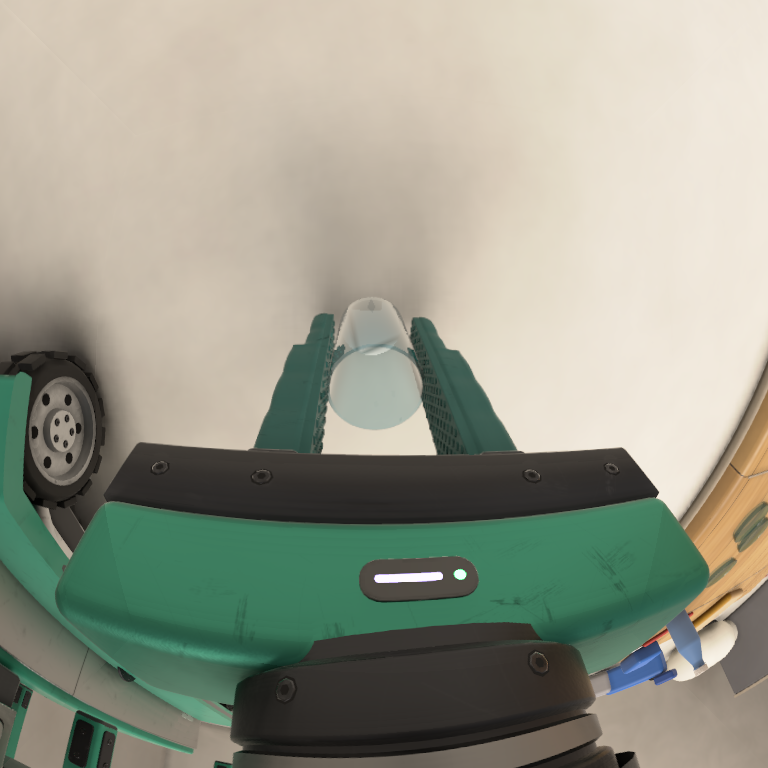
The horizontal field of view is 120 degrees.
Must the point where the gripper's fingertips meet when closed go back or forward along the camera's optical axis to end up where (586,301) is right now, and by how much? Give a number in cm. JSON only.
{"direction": "forward", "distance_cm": 2.6}

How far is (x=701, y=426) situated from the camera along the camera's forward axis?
1.016ft

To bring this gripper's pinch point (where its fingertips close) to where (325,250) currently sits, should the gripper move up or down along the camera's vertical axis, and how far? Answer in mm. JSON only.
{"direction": "up", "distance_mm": 52}

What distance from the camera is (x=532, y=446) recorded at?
29.5 centimetres

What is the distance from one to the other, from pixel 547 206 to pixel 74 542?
1.606 feet

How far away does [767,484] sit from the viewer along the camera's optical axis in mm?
330

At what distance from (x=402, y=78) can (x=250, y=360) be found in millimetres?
204

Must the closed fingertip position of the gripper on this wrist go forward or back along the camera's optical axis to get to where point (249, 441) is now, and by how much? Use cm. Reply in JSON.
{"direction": "forward", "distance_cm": 6.6}

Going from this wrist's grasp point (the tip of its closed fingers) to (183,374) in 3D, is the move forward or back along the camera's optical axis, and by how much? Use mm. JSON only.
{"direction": "forward", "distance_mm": 34}

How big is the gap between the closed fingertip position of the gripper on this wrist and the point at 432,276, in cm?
5.5

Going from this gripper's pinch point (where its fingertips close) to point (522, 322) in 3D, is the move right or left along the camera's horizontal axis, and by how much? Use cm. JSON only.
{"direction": "right", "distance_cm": 10.2}

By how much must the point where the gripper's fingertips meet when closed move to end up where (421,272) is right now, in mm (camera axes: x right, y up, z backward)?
(30, 41, -12)

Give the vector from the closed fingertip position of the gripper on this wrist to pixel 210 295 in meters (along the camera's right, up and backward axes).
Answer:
(-0.105, 0.029, -0.008)

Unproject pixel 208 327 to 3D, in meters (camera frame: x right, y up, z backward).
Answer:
(-0.117, 0.038, -0.225)

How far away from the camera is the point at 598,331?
245mm

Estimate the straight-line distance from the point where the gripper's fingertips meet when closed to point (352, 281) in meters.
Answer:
0.039

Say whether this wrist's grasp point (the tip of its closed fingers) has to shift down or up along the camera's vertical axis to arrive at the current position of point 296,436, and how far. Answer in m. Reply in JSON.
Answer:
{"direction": "down", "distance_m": 0.042}

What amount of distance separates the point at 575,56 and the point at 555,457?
250 mm

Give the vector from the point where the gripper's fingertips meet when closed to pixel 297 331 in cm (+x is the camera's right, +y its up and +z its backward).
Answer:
(-4.9, 0.6, -2.5)

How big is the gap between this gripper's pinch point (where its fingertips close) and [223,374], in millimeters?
115
